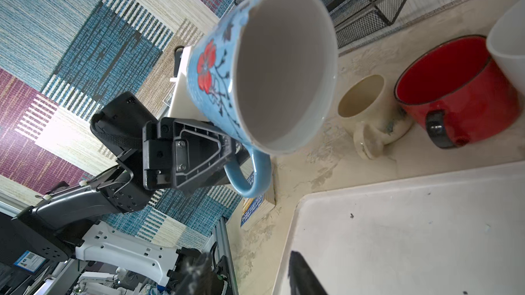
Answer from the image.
Q1. If the gripper's fingertips can travel only 10 cm, is the red mug at (x=453, y=97) out of reach? (Y/N)
A1. Y

Q2. left or right: which way must the beige mug at (x=376, y=121) shift to be centred horizontally in the frame?
A2. Left

